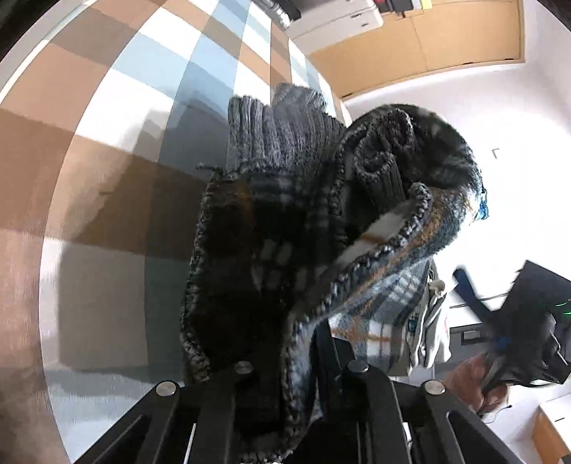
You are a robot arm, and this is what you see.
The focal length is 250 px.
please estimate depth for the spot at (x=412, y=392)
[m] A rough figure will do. 0.06 m.
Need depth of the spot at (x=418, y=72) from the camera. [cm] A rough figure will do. 168 cm.
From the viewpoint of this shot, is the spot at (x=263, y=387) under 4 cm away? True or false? False.
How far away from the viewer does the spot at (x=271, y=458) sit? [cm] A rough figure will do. 7 cm.
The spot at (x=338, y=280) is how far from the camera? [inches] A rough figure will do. 3 in.
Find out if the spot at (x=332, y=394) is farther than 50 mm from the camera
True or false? True.
